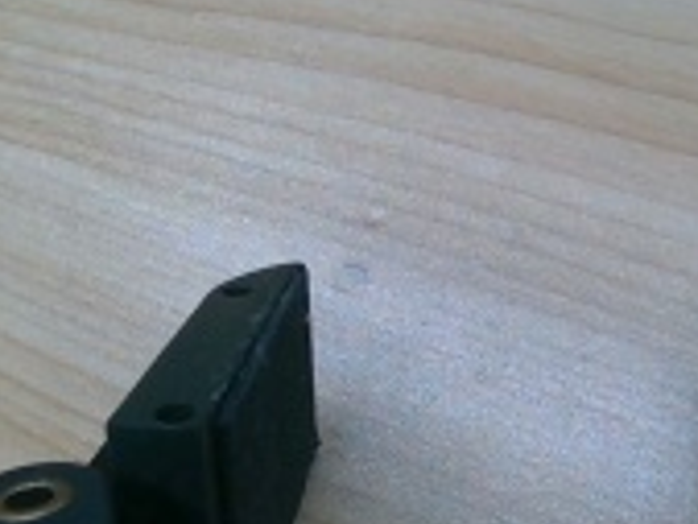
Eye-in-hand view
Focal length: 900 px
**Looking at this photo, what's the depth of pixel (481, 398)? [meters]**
Approximately 0.114 m

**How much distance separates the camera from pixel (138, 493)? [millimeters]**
Approximately 69 mm

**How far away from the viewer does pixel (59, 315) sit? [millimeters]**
Approximately 127 mm

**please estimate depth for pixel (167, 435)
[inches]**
Approximately 2.7 in

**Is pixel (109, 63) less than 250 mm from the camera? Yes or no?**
Yes

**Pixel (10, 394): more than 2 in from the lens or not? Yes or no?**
Yes

